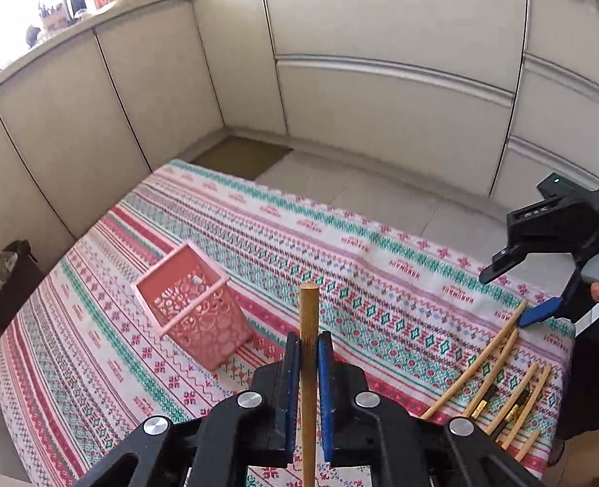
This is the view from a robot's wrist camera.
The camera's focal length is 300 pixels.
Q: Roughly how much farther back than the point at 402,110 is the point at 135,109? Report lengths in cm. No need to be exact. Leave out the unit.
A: 18
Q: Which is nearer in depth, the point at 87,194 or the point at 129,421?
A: point at 129,421
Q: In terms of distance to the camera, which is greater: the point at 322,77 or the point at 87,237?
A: point at 322,77
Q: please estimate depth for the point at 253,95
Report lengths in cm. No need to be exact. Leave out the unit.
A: 108
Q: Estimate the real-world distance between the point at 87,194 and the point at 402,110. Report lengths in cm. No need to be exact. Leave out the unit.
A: 110
